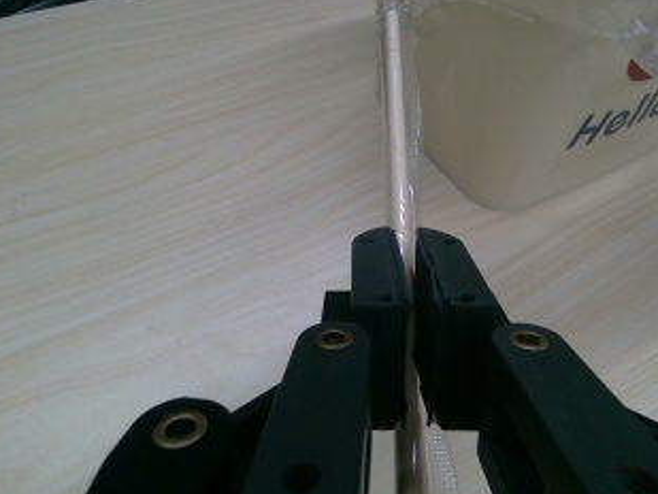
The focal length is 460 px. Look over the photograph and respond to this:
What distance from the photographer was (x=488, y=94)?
0.200 m

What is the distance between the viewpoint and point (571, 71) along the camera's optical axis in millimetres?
169

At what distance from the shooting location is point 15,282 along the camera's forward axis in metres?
0.231

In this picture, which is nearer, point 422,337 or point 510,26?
point 422,337

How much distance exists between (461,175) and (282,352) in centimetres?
13.3

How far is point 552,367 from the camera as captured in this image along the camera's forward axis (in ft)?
0.207

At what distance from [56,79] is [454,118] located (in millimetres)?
275

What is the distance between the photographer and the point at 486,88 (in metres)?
0.199

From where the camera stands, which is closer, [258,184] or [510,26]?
[510,26]

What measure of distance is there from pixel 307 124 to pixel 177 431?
253 mm

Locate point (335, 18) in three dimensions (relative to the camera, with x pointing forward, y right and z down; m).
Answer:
(0.375, 0.006, -0.186)

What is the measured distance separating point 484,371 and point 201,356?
15.4cm

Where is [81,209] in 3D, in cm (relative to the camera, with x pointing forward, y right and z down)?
(25.7, -13.2, -2.0)

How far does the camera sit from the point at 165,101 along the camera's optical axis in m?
0.313

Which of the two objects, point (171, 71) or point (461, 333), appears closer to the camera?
point (461, 333)

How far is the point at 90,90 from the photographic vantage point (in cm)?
32.2

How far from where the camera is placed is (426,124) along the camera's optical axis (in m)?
0.256

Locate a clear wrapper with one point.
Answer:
(397,126)
